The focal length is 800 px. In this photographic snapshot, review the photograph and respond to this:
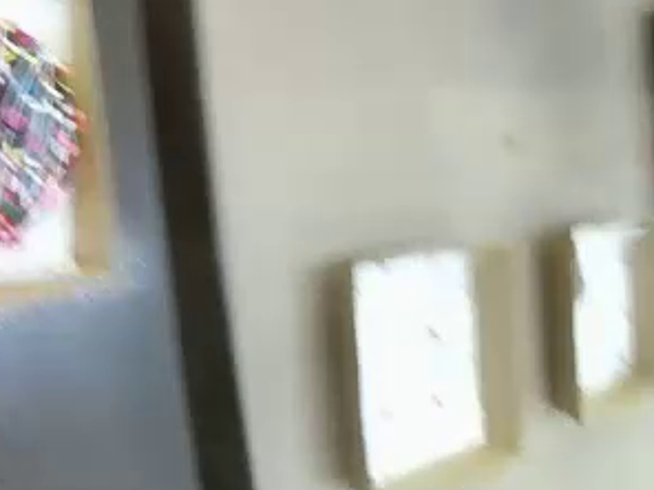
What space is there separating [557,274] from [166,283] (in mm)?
304

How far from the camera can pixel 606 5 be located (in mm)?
627

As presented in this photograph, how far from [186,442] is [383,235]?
16.8 centimetres

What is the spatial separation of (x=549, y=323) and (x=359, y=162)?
0.210 meters

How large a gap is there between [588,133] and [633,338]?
18.0cm

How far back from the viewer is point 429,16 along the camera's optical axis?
49.3cm

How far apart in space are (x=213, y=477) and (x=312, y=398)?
7.7 cm

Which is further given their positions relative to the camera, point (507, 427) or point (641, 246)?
point (641, 246)

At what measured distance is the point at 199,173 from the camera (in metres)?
0.364

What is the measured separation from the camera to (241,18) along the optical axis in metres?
0.408

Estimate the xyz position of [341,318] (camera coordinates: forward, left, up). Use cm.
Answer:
(44.4, -0.8, -4.1)

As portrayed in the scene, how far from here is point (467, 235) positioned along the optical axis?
0.511m

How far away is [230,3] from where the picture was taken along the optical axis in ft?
1.324

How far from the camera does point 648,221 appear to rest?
2.172 feet

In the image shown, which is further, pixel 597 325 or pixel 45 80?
pixel 597 325

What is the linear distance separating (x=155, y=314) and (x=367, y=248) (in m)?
0.140

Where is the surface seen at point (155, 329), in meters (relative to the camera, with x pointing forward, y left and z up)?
(0.370, 0.081, -0.039)

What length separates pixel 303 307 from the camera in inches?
16.93

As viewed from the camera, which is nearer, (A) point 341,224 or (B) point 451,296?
(A) point 341,224

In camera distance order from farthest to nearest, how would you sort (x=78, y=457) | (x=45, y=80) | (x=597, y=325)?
(x=597, y=325) → (x=78, y=457) → (x=45, y=80)

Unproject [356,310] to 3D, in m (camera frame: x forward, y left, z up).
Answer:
(0.434, -0.016, -0.035)

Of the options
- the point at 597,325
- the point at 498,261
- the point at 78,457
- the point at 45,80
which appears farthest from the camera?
the point at 597,325

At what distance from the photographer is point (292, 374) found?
424 millimetres
